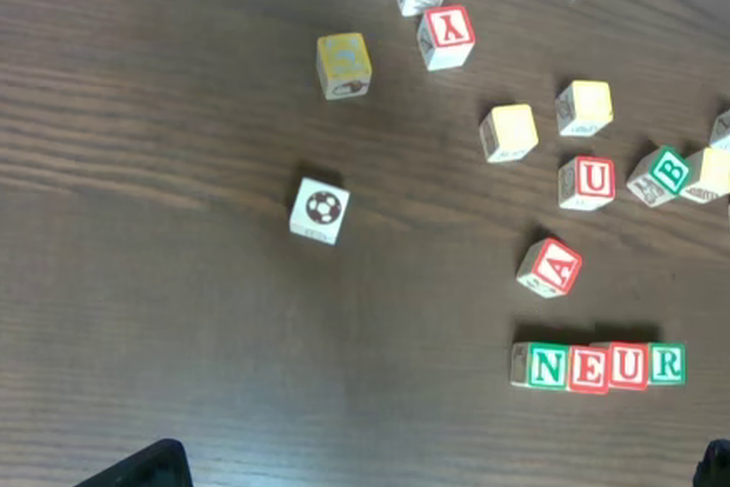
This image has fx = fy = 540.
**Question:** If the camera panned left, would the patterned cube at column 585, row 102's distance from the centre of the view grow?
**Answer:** Yes

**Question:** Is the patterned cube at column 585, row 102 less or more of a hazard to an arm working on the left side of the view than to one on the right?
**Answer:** Less

